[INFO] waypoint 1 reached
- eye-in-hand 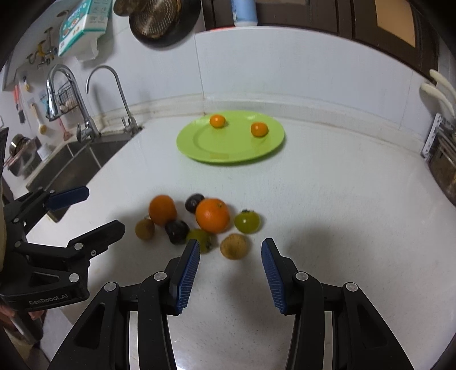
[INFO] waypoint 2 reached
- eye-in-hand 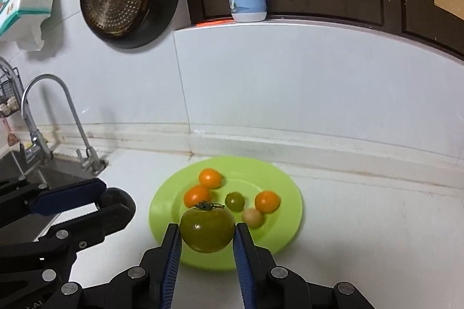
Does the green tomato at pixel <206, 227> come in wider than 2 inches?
no
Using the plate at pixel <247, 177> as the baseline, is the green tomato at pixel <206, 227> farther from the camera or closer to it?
closer
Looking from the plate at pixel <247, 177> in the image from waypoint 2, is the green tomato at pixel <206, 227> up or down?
down
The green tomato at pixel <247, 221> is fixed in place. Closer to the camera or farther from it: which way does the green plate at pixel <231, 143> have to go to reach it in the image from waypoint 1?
closer
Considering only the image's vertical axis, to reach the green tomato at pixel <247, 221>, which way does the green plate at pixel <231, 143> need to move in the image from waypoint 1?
down
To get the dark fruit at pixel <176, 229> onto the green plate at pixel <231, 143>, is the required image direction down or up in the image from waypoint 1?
up
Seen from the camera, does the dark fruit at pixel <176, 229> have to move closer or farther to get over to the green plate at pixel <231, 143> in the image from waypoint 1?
farther
